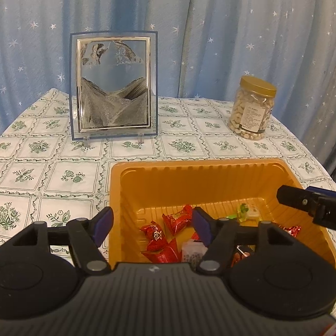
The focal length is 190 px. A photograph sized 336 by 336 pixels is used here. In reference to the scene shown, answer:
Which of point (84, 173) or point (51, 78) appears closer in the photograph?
point (84, 173)

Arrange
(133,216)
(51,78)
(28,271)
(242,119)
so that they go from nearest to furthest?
(28,271) < (133,216) < (242,119) < (51,78)

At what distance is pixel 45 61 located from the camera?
1.505 ft

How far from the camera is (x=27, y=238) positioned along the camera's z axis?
71mm

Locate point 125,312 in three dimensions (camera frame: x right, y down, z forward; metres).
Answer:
(-0.011, 0.039, 0.040)

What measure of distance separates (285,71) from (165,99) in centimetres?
58.2

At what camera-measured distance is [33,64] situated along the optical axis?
45.6cm

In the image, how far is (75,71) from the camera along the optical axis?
0.30 m

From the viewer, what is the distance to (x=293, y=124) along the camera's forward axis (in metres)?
0.79

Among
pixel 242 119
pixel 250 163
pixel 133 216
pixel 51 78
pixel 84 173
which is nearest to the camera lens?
pixel 133 216

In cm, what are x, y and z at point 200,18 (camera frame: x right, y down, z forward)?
(11.0, -45.1, 45.1)

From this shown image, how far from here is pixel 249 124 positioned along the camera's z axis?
0.43 meters

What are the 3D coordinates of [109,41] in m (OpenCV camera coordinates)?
(-0.108, -0.242, 0.300)

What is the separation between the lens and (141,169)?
239mm

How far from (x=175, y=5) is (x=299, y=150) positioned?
0.53 m

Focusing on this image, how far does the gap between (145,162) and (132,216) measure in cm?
7.1

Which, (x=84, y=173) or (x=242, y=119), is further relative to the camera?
(x=242, y=119)

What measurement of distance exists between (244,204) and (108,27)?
23.51 inches

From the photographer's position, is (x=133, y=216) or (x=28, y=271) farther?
(x=133, y=216)

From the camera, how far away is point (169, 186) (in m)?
0.26

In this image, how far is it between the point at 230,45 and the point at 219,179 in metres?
0.56

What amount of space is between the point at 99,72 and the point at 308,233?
0.44 metres

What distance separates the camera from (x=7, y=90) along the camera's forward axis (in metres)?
0.48
